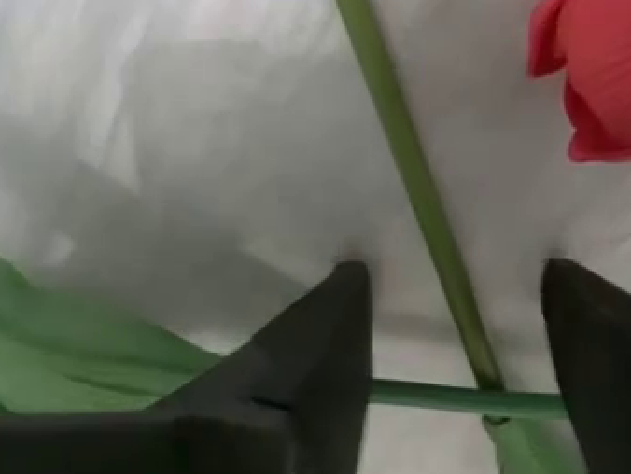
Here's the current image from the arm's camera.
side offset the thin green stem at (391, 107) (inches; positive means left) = 0.5
